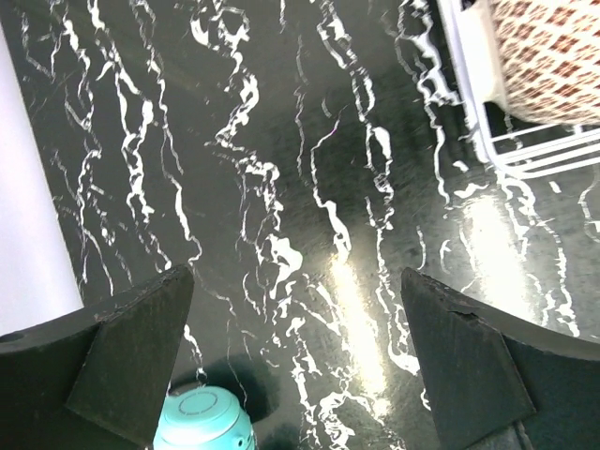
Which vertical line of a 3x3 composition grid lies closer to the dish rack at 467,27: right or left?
right
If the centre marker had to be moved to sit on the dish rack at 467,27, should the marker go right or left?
right
